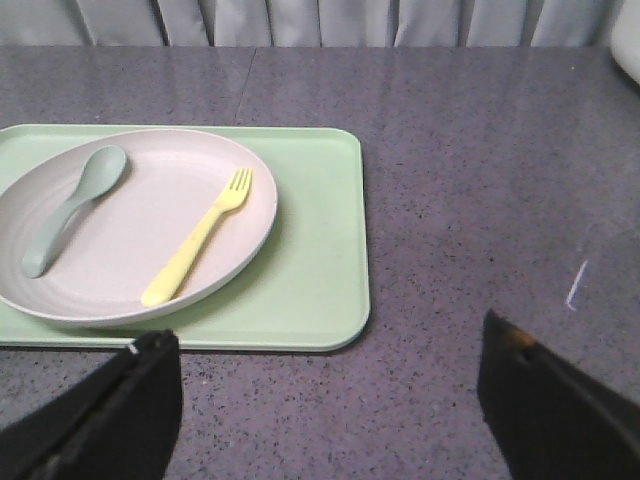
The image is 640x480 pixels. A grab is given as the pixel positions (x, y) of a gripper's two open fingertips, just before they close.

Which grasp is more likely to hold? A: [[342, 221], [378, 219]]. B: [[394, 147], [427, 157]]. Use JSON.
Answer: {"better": "A", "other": "misses"}

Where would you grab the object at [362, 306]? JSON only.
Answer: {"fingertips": [[345, 218], [376, 218]]}

